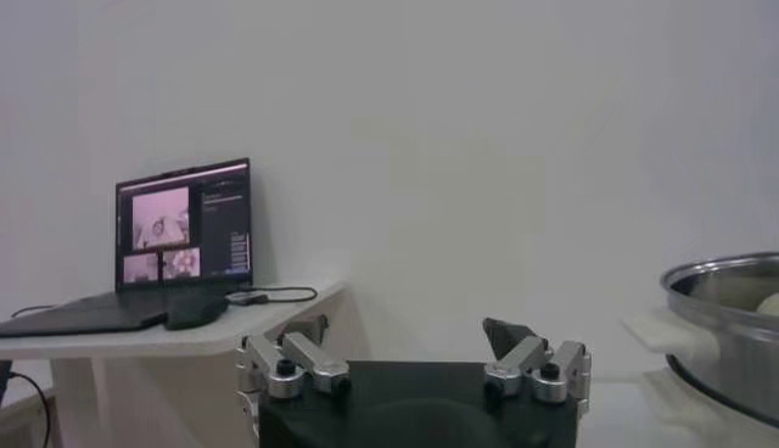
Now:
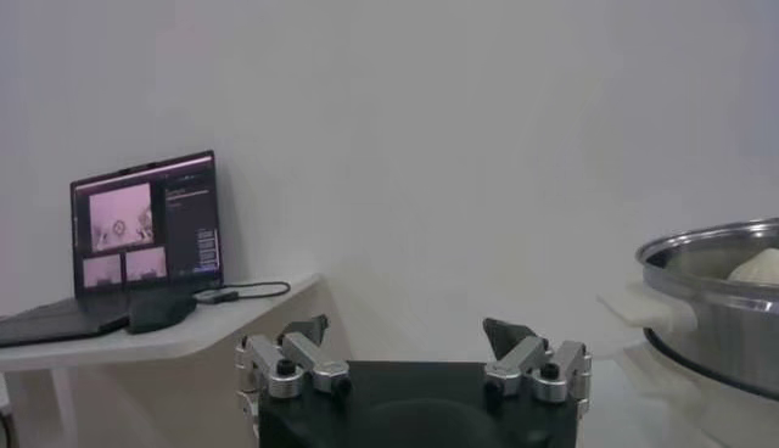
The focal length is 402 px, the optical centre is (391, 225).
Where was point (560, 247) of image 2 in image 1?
[585, 266]
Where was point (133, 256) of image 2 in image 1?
[169, 255]
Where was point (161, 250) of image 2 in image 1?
[196, 250]
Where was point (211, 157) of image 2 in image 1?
[246, 164]
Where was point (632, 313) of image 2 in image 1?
[653, 338]
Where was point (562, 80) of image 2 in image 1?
[593, 100]
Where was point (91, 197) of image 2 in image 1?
[134, 199]
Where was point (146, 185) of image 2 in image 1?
[185, 189]
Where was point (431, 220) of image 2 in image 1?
[456, 234]
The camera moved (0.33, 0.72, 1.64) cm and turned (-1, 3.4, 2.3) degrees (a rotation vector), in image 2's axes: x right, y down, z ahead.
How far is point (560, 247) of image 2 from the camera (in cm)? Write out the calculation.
Match in image 1: (585, 266)
Lens distortion: small
With the camera's turn undone = (585, 266) rotated by (1, -3.4, -2.3) degrees = (557, 251)
Shift in y = 251 − 247 = 4 px, too small to triangulate
Estimated depth ≈ 64.5 cm
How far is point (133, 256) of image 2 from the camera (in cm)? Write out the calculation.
Match in image 1: (169, 255)
Lens distortion: small
With the camera's turn undone = (169, 255) rotated by (1, -3.4, -2.3) degrees = (138, 259)
Shift in x = 138 − 133 = 5 px, too small to triangulate
Estimated depth ≈ 78.6 cm
